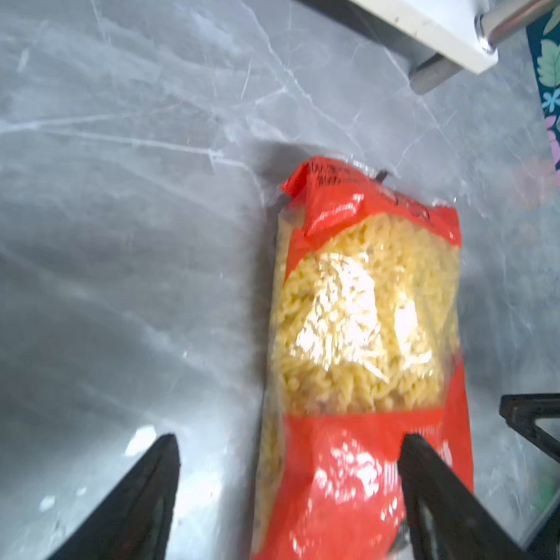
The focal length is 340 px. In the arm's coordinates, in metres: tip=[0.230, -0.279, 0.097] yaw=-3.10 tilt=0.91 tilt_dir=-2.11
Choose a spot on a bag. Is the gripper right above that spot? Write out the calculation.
Bag: at (365, 380)
Spot straight below the gripper: (188, 416)
Error right in the picture: about 0.074 m
Error up in the picture: about 0.014 m
Picture right, in the arm's axes = (cos(yaw), sin(yaw)) = (cos(-3.10), sin(-3.10)) = (-0.999, -0.042)
Picture up, in the arm's axes = (-sin(yaw), cos(yaw)) = (0.042, -0.999)
Move = error right * picture right + error up * picture up = 0.074 * (-0.999, -0.042) + 0.014 * (0.042, -0.999) = (-0.073, -0.017) m
Target = tip + move = (0.230, -0.279) + (-0.073, -0.017) = (0.157, -0.296) m
Length of the move = sqrt((-0.073)^2 + (-0.017)^2) = 0.075 m
Lined up (within 0.02 m)? 0.075 >= 0.02, so no
